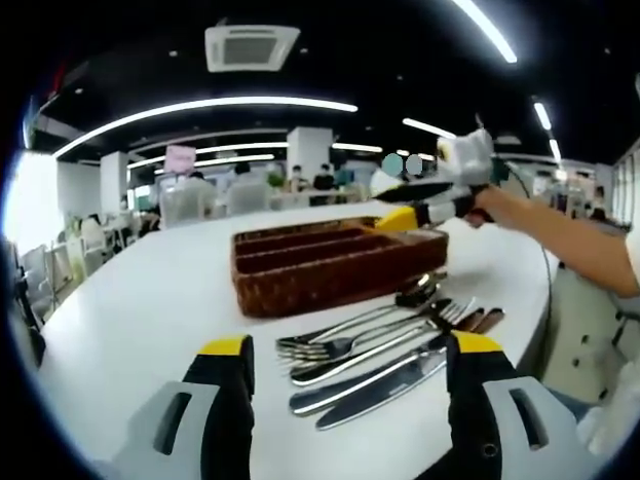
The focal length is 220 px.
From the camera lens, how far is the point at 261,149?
403.3 centimetres

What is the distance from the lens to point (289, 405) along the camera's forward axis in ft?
0.373

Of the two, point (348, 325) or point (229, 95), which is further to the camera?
point (229, 95)

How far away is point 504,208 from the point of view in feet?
0.685

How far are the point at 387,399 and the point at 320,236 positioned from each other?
1.087 ft

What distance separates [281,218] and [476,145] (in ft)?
2.598

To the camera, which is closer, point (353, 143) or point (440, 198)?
point (440, 198)

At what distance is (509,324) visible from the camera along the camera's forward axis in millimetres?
152

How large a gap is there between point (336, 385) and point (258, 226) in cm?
68.6

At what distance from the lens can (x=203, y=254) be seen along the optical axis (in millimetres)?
465

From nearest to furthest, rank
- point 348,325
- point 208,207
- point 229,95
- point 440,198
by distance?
point 348,325
point 440,198
point 208,207
point 229,95

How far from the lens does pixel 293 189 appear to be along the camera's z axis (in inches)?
112.80

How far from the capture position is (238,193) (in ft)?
6.545

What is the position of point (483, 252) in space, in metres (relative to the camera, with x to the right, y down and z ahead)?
(0.339, 0.024, 0.362)

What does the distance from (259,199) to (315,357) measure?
6.866 ft

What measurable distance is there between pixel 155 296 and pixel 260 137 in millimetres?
4361

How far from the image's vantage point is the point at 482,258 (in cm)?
33.1

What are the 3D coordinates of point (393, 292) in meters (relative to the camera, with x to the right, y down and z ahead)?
(0.092, 0.066, 0.258)

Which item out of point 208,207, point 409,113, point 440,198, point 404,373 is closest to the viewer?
point 404,373

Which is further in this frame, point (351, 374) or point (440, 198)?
point (440, 198)

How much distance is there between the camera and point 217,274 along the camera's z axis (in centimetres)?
34.2

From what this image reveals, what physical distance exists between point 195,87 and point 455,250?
138.02 inches

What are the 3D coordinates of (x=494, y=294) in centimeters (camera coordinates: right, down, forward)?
(22.7, 7.1, 21.2)
